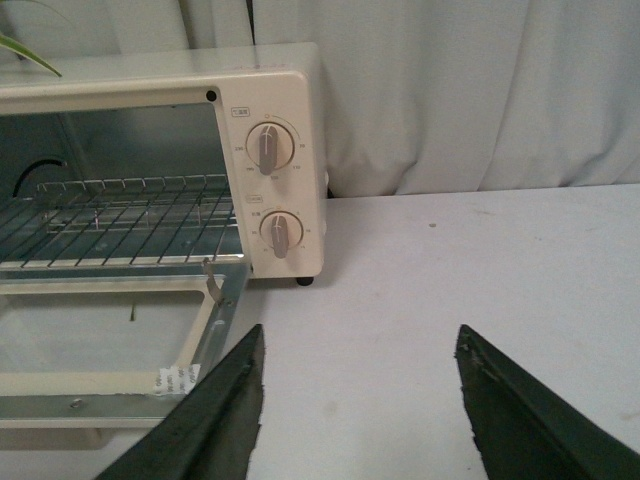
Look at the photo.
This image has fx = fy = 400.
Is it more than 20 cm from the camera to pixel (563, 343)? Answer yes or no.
yes

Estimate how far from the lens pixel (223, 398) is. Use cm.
7.2 cm

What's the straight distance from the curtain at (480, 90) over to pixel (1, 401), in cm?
52.0 cm

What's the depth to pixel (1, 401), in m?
0.253 m

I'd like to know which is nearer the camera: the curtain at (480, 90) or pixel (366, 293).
pixel (366, 293)

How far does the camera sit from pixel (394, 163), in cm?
52.4 cm

